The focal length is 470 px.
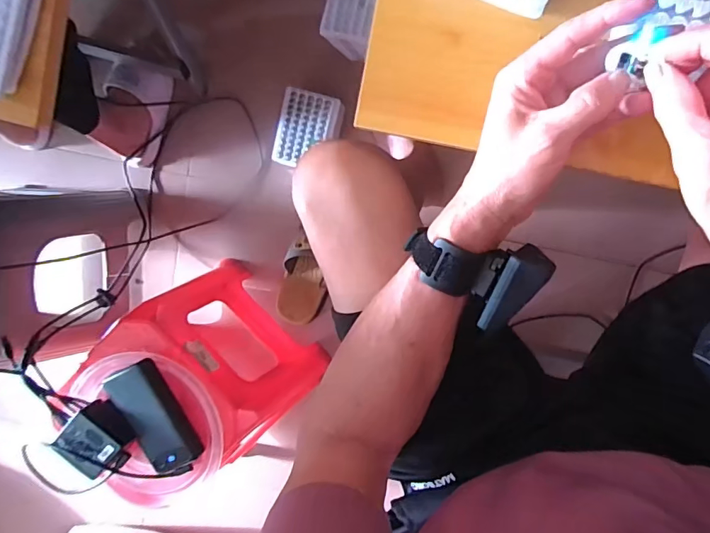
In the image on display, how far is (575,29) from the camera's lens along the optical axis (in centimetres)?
25.2

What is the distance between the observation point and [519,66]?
27.6 cm

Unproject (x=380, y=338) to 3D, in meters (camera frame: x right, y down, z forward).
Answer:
(0.021, 0.054, 0.351)

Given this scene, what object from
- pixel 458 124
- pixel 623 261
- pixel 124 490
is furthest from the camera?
pixel 623 261

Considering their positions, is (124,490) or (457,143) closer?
(457,143)

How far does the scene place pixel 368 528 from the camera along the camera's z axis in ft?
1.001

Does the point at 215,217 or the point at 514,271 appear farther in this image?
the point at 215,217

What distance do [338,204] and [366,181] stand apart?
0.097 feet

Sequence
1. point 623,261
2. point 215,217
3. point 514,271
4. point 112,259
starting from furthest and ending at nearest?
point 215,217 → point 112,259 → point 623,261 → point 514,271

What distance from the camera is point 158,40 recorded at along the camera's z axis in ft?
2.804

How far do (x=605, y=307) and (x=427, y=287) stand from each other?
1.944ft

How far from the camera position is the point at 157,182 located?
36.34 inches

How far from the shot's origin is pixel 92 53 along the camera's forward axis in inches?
31.72

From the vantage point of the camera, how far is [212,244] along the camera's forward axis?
94.1cm

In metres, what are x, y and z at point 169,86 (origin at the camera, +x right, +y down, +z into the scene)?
(-0.322, -0.320, 0.875)

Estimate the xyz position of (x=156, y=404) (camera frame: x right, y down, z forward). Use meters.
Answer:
(-0.252, 0.177, 0.649)

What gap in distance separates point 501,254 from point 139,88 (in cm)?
77.3

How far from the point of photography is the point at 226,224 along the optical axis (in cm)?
94.3

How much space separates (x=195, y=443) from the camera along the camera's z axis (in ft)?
2.131

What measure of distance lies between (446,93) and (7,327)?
657 millimetres

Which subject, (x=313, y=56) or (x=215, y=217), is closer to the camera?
(x=313, y=56)

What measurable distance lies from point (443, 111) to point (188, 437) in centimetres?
53.3

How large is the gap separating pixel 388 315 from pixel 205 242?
669mm
